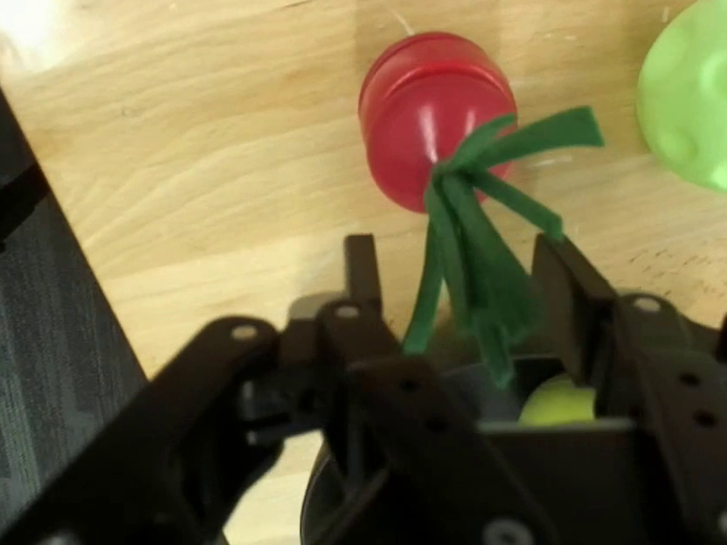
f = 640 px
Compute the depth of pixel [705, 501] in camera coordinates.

72 mm.

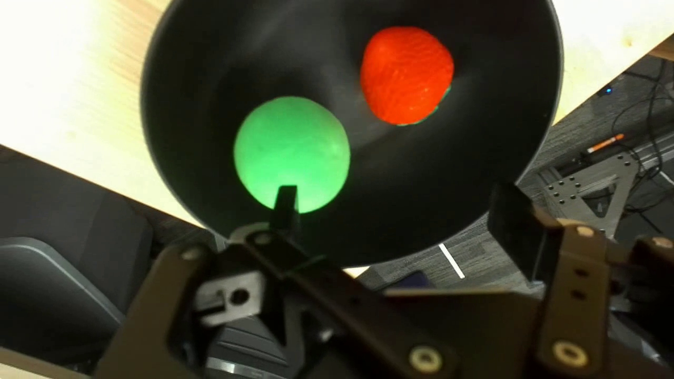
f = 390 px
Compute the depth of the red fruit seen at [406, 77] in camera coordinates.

195 mm.

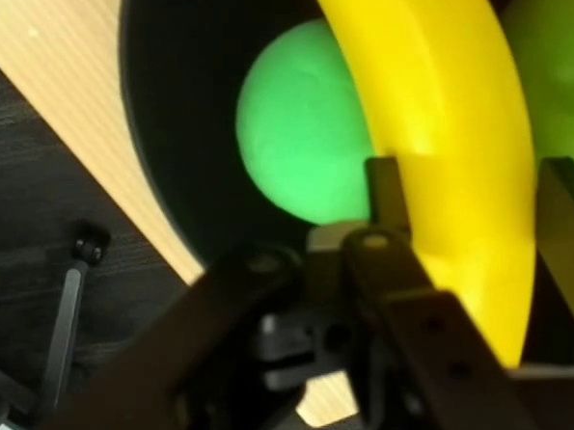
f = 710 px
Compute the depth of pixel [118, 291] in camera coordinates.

1337 mm.

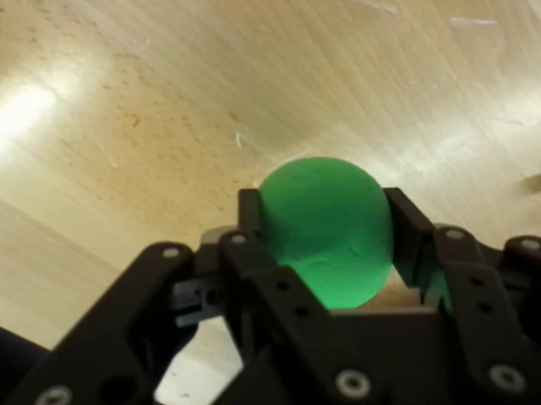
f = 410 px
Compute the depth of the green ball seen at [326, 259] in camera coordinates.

140 mm.

